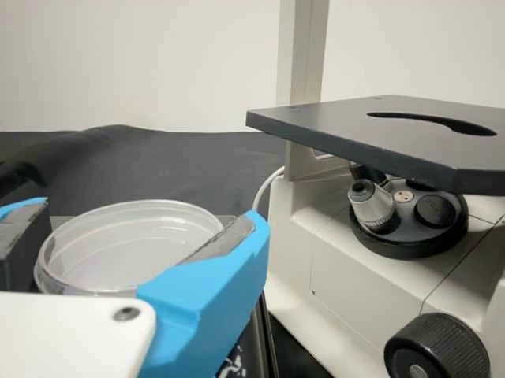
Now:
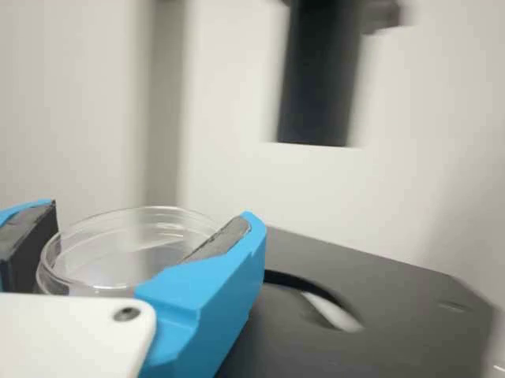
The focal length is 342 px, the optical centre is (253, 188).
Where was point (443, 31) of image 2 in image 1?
out of view
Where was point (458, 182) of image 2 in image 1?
out of view
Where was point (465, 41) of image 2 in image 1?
out of view
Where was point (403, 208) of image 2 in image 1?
out of view
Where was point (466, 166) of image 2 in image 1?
out of view
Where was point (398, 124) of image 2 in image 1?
out of view
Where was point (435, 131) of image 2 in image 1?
out of view
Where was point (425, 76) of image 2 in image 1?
out of view
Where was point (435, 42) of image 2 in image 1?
out of view
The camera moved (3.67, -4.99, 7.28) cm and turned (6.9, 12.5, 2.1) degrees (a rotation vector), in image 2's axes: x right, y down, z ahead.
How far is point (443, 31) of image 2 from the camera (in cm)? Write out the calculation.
Same point in image 1: out of view, so can't triangulate
Estimated depth: about 31.8 cm
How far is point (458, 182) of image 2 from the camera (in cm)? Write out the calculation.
Same point in image 1: out of view, so can't triangulate
Estimated depth: about 33.1 cm
